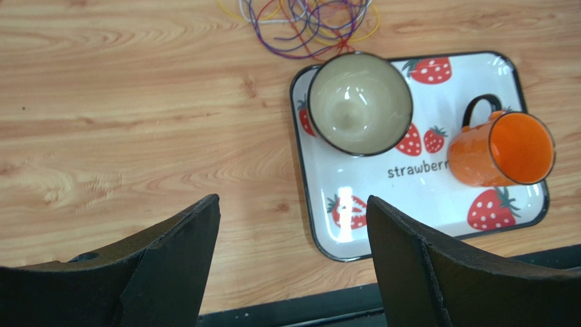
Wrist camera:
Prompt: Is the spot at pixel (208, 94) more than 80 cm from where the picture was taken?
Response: no

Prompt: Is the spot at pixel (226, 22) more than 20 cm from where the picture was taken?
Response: yes

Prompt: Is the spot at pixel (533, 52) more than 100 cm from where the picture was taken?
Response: no

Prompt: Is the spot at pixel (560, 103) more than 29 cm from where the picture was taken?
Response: yes

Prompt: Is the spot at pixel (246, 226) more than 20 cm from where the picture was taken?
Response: yes

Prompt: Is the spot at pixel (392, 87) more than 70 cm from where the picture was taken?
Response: no

